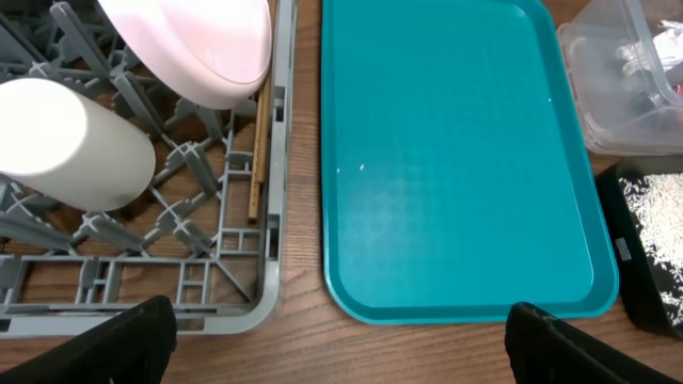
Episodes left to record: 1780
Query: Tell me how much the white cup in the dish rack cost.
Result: The photo can't tell me what the cup cost.
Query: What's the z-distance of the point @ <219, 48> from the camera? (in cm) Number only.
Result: 24.7
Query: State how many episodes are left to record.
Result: 1780 episodes
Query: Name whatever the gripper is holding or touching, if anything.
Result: Nothing; the gripper is empty.
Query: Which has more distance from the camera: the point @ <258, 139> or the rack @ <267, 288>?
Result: point @ <258, 139>
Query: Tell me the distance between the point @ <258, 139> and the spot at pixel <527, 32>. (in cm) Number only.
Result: 38.6
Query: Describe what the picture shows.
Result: A wooden surface holds a grey dish rack with a white cup and a pink dish in it, an empty teal tray, a clear plastic container and a black container with white bits inside, with two dark gripper fingers at the bottom edge.
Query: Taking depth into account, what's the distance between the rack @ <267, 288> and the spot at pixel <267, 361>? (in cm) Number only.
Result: 11.4
